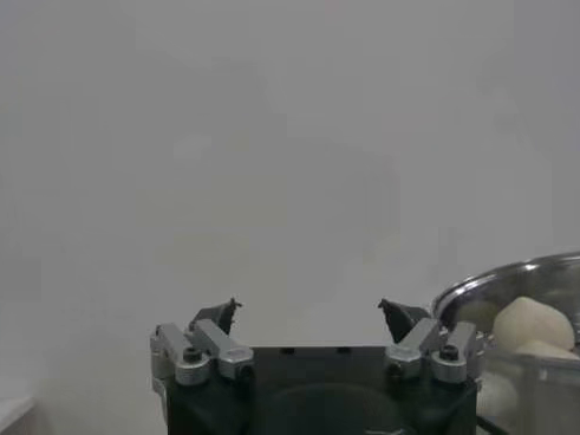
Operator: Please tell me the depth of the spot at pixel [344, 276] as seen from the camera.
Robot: About 68.1 cm from the camera.
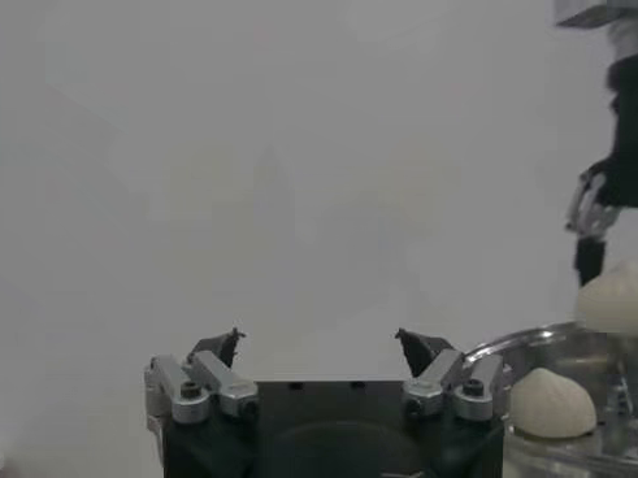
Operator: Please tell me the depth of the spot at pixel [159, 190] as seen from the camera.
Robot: About 64.2 cm from the camera.
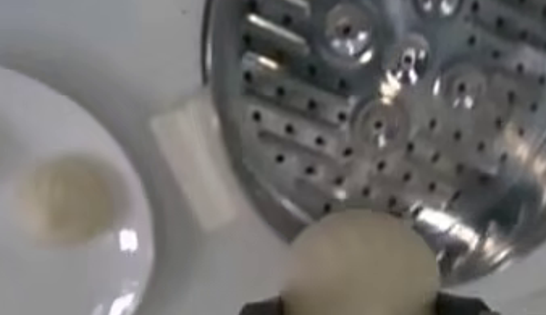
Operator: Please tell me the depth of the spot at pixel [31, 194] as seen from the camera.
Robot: About 48.3 cm from the camera.
